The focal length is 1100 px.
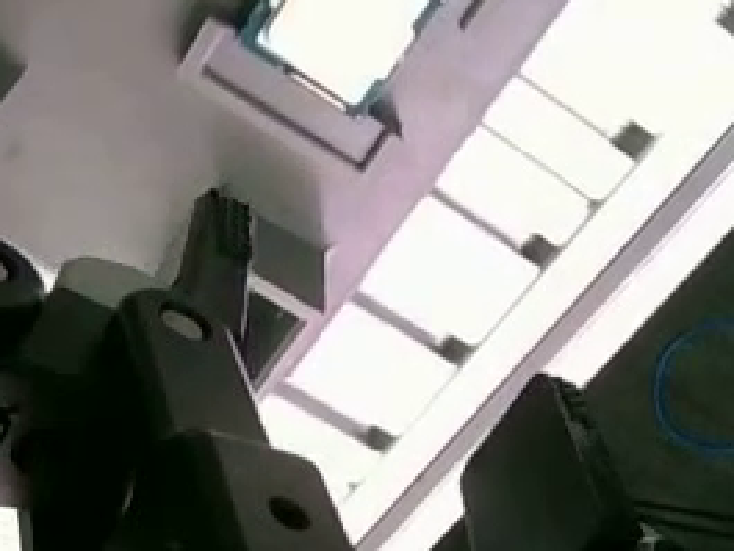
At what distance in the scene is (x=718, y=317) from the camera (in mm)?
1349

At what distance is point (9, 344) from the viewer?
0.104 metres

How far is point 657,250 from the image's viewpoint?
0.328 m

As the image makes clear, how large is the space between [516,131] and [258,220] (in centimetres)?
7.5

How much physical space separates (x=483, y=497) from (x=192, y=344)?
0.210 feet

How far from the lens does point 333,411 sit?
34.9 cm

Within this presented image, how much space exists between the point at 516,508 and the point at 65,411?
0.070m

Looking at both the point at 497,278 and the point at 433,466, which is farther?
the point at 433,466

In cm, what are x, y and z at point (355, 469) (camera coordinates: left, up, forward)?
(0.4, -6.4, 35.8)

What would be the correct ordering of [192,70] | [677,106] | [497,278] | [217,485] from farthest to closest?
1. [497,278]
2. [677,106]
3. [192,70]
4. [217,485]

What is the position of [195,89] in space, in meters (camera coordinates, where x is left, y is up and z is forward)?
(0.045, 0.048, 0.293)

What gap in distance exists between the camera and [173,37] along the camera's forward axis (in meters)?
0.287

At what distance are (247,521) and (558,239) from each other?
252 millimetres

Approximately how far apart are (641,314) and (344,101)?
0.382 feet

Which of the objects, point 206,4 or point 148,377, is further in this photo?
point 206,4

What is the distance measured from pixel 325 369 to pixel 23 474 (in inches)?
9.26

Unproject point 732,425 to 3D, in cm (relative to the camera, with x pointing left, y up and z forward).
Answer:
(-46.6, -19.4, 141.8)

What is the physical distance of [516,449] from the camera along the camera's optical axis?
15.8 centimetres

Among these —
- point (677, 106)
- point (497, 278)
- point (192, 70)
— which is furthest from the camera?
point (497, 278)

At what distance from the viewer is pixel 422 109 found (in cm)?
29.7

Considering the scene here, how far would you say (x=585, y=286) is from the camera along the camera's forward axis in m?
0.332

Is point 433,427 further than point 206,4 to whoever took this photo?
Yes

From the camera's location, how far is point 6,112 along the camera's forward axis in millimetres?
293
